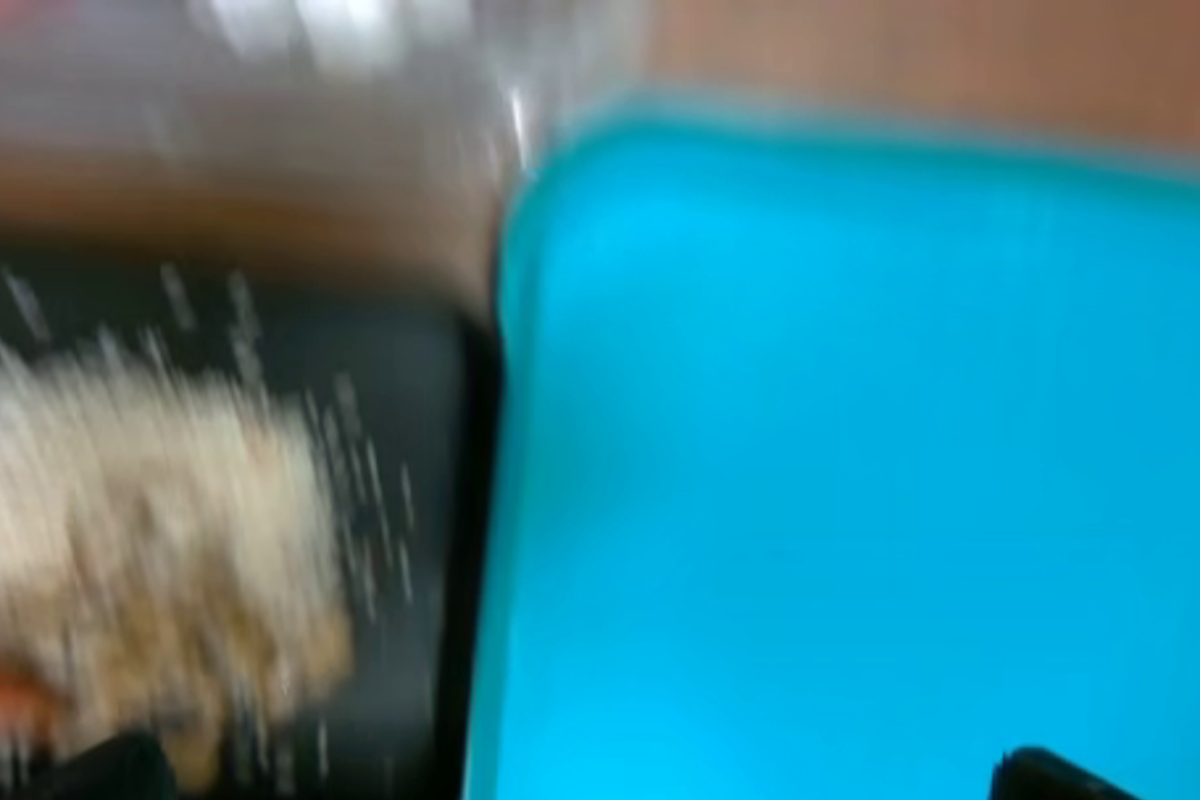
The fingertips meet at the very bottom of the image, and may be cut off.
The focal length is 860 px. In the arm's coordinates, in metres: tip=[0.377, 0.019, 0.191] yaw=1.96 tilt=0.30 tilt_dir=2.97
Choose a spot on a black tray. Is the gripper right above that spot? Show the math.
Black tray: pixel (351, 785)
Going straight down, the gripper lands at: (486, 461)
Gap right in the picture ≈ -0.049 m
Gap up in the picture ≈ -0.118 m
Picture right, in the arm's axes = (cos(yaw), sin(yaw)) = (cos(1.96), sin(1.96)) = (-0.379, 0.925)
Picture up, in the arm's axes = (-sin(yaw), cos(yaw)) = (-0.925, -0.379)
Move = gap right × picture right + gap up × picture up = -0.049 × (-0.379, 0.925) + (-0.118) × (-0.925, -0.379) = (0.128, -0.001) m
New position = tip + move = (0.377, 0.019) + (0.128, -0.001) = (0.505, 0.018) m
Length of the move = √(0.128² + (-0.001)²) = 0.128 m
Lined up (within 0.02 m)? 0.128 ≥ 0.02, so no
